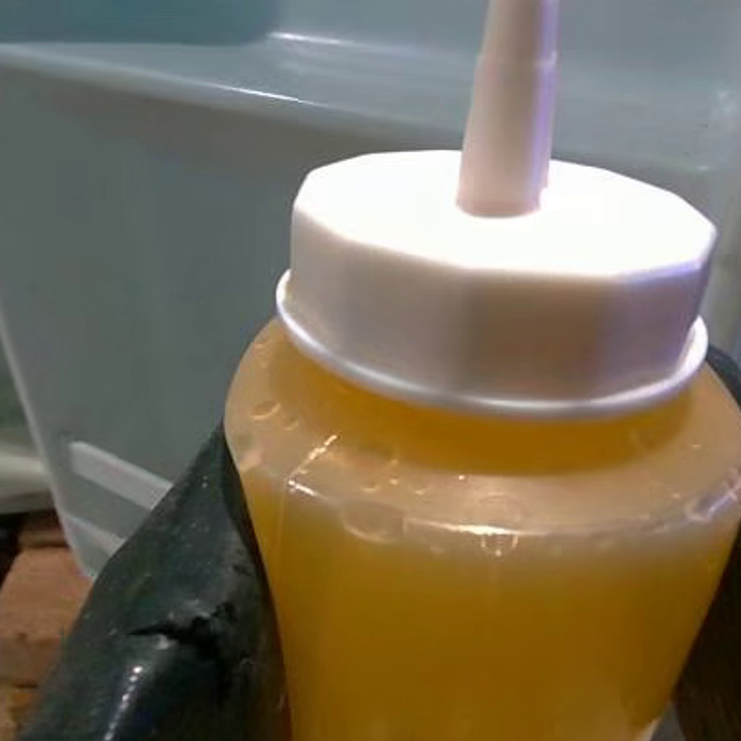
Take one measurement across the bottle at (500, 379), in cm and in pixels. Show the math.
Real size ≈ 4.4 cm
Edges: (226, 428), (706, 344)
Size in pixels = sqrt((706 - 226)^2 + (428 - 344)^2) = 487 px
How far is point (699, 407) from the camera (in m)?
0.067
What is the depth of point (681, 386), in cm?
6.3
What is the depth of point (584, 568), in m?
0.055
